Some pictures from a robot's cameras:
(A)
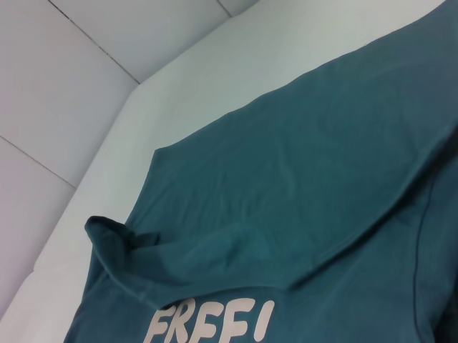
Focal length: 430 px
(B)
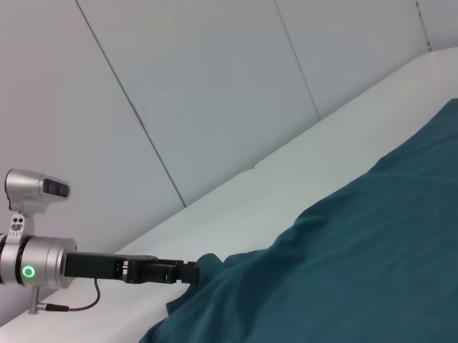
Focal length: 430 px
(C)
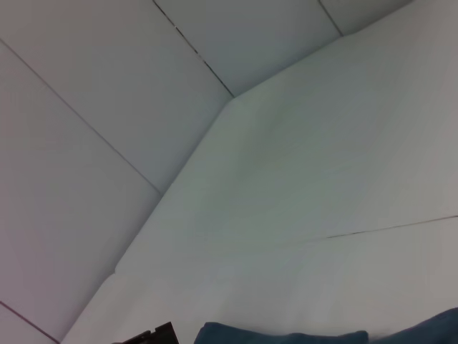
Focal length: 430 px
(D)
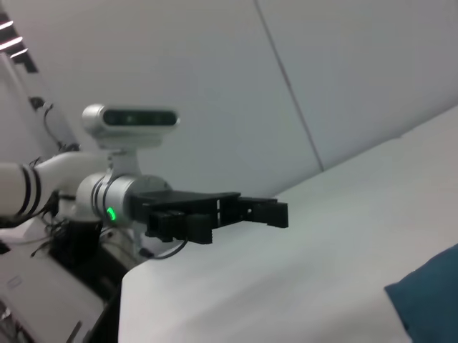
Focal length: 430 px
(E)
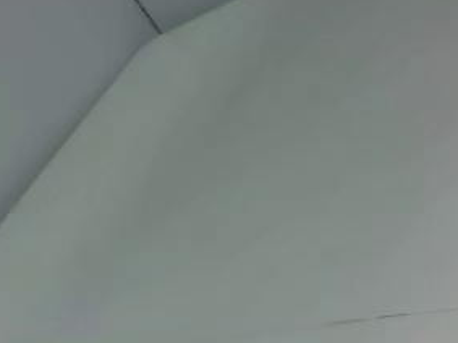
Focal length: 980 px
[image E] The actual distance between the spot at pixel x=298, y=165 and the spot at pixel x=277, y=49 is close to 10.2 inches.
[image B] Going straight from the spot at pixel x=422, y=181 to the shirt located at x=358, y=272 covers 7.1 inches.
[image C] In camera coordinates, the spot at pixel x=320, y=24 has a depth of 37.9 inches.
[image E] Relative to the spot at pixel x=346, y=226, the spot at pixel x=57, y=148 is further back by 21.7 inches.
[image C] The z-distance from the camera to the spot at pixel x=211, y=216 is 30.0 inches.
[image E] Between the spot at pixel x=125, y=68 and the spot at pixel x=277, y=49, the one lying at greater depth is the spot at pixel x=125, y=68.
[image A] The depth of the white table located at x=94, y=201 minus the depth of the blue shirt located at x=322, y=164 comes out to 17.8 inches.
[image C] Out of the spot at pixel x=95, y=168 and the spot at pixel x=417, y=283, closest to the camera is the spot at pixel x=417, y=283.
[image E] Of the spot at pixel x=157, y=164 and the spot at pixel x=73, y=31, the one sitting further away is the spot at pixel x=73, y=31.
